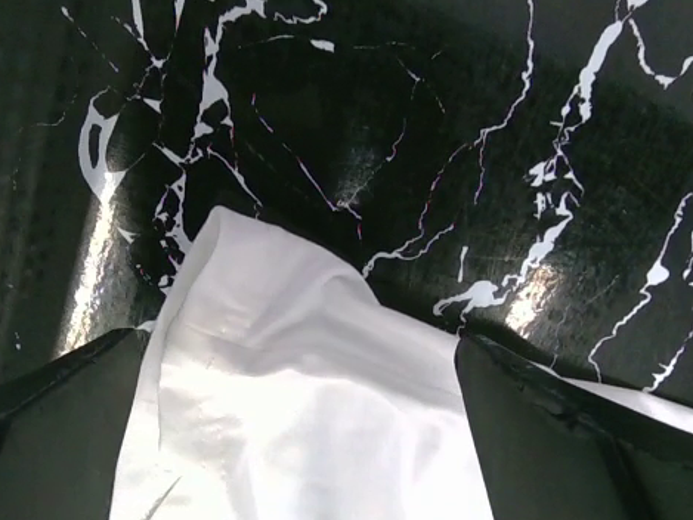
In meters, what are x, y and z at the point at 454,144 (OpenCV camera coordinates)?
(0.029, -0.032, 0.162)

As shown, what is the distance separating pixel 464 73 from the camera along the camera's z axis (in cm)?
15.6

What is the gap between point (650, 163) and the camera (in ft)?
0.57

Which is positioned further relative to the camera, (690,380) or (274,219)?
(690,380)

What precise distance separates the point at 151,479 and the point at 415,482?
0.09 m

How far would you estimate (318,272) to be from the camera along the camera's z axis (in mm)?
159

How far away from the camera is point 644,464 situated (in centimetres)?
7.3

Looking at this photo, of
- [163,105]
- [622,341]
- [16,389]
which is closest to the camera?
[16,389]

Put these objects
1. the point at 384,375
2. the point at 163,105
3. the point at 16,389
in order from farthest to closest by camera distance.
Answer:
1. the point at 384,375
2. the point at 163,105
3. the point at 16,389

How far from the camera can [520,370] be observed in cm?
11.8

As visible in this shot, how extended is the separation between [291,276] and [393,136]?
0.05m

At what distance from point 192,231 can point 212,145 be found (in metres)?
0.03

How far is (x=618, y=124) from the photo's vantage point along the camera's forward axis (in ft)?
0.55

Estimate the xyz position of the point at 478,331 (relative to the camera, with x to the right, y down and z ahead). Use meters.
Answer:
(0.041, 0.023, 0.183)

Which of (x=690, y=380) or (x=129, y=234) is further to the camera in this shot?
(x=690, y=380)

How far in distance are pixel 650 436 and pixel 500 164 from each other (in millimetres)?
95

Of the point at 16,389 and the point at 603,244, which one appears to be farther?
the point at 603,244

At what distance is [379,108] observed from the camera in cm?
15.6

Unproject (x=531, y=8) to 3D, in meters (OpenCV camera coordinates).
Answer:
(0.047, -0.065, 0.153)

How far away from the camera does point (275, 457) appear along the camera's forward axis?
0.608ft

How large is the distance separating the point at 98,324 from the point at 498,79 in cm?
13.2

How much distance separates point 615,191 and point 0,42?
171 millimetres

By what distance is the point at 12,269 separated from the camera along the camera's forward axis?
15.5 centimetres
